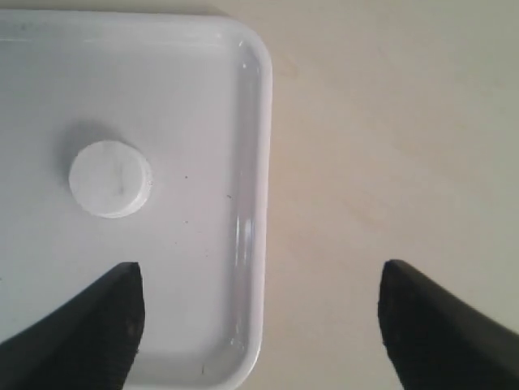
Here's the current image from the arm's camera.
Seen from the wrist camera, if the gripper carried a box over to the white bottle cap at <110, 175>, which way would the gripper move, left or right?
=> Left.
Which answer, left or right, is the mistaken side of the gripper where the white bottle cap at <110, 175> sits in the camera view?
=> Right.
